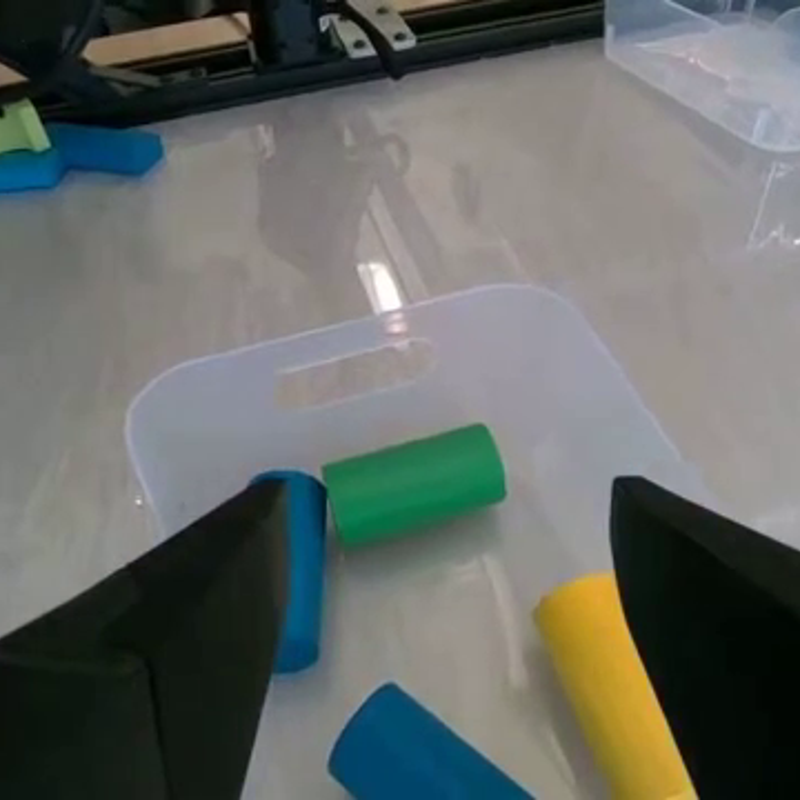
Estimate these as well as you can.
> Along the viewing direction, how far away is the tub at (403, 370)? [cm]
24.2
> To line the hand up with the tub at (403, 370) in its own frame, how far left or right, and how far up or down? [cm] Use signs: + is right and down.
-0.3, 2.0
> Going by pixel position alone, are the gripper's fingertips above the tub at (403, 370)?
no
